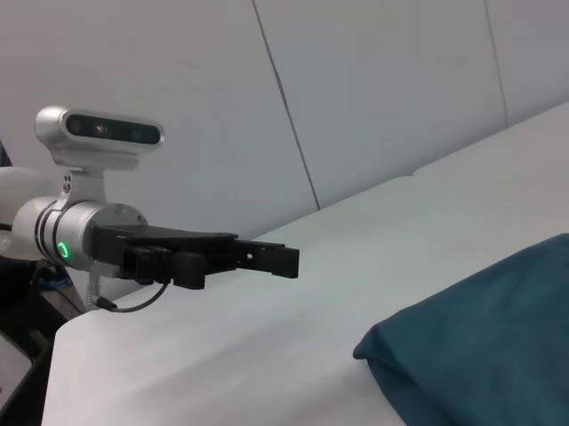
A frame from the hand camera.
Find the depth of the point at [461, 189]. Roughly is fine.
75 centimeters
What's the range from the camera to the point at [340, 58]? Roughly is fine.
84 centimeters
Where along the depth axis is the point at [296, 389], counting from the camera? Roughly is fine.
46 centimeters
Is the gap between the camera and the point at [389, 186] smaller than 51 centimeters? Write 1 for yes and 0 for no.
0
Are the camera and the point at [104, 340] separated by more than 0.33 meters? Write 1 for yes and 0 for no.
1
